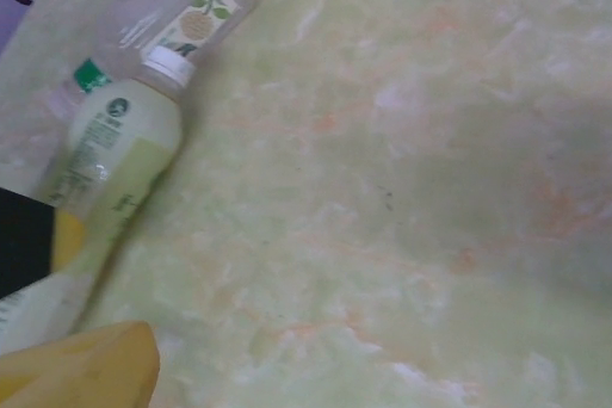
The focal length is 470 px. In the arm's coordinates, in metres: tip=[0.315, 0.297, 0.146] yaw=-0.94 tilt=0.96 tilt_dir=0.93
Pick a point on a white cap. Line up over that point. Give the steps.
White cap: at (165, 61)
Where the gripper would land: (503, 365)
Offset right in the image ≈ -0.196 m
Offset up in the image ≈ 0.198 m
Image right, in the arm's axes = (cos(yaw), sin(yaw)) = (cos(-0.94), sin(-0.94)) = (0.590, -0.808)
Image up, in the arm's axes = (-sin(yaw), cos(yaw)) = (0.808, 0.590)
Move = offset right × image right + offset up × image up = -0.196 × (0.590, -0.808) + 0.198 × (0.808, 0.590) = (0.044, 0.275) m
New position = tip + move = (0.315, 0.297) + (0.044, 0.275) = (0.359, 0.572) m
Distance to move = √(0.044² + 0.275²) = 0.278 m
Lined up already (within 0.02 m)? 0.278 ≥ 0.02, so no
